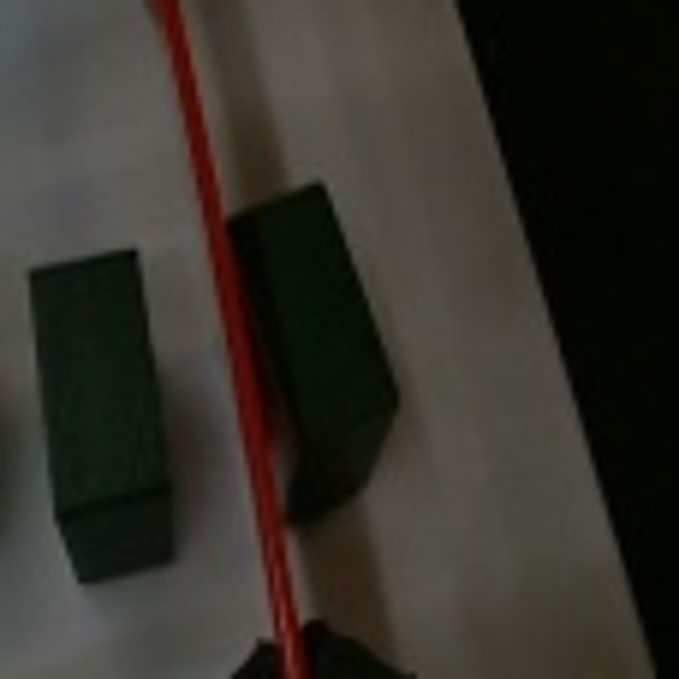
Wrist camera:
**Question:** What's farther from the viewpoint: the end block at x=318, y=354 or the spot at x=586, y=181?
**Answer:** the spot at x=586, y=181

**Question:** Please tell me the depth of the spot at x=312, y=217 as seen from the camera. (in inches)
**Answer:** approx. 6.3 inches

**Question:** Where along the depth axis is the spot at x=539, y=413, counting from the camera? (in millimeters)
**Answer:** approx. 189 millimeters

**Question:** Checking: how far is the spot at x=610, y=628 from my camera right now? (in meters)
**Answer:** approx. 0.175 meters

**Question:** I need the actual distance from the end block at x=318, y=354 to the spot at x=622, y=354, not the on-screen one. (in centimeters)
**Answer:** approx. 7.7 centimeters

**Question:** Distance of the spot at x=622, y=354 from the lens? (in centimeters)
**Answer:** approx. 19.6 centimeters

